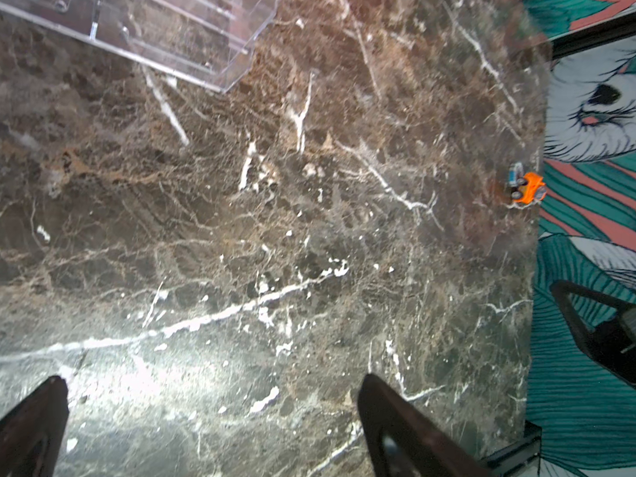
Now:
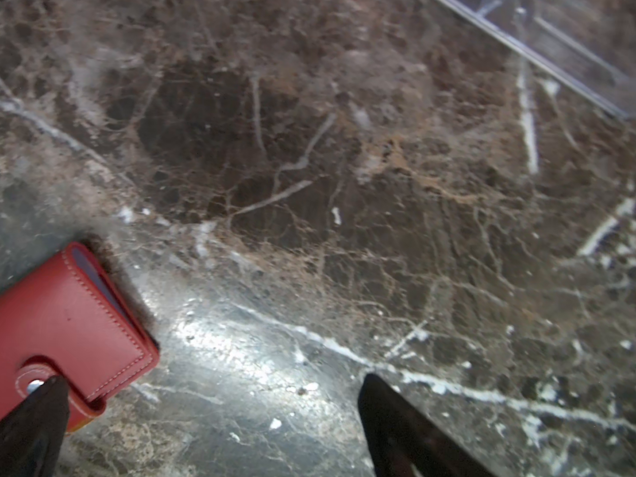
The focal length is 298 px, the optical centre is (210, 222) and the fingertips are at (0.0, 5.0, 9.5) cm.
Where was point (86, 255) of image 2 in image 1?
out of view
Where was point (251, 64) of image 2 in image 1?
out of view
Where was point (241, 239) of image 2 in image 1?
out of view
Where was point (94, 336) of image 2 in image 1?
out of view
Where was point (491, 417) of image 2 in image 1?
[238, 324]
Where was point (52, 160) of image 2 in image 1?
out of view
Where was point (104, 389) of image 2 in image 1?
out of view
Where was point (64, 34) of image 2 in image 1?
out of view
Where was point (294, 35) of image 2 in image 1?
out of view
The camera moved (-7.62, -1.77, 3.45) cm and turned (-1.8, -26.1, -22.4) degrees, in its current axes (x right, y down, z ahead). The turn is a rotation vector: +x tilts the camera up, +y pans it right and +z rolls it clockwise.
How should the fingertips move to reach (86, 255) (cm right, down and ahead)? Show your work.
Same point in image 1: out of view, so can't triangulate
Depth by eye ≈ 15.7 cm
Right of the camera ≈ -6.6 cm
Down from the camera ≈ 1.6 cm
From the fingertips = (right, down, depth) − fingertips = (-6.6, 1.6, 15.7) − (0.0, 5.0, 9.5) = (-6.6, -3.4, 6.2) cm
Between the fingers? no
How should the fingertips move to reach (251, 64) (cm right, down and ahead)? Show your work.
Same point in image 1: out of view, so can't triangulate
Depth by eye ≈ 15.3 cm
Right of the camera ≈ 2.1 cm
Down from the camera ≈ -7.6 cm
From the fingertips = (right, down, depth) − fingertips = (2.1, -7.6, 15.3) − (0.0, 5.0, 9.5) = (2.1, -12.6, 5.8) cm
Between the fingers? no
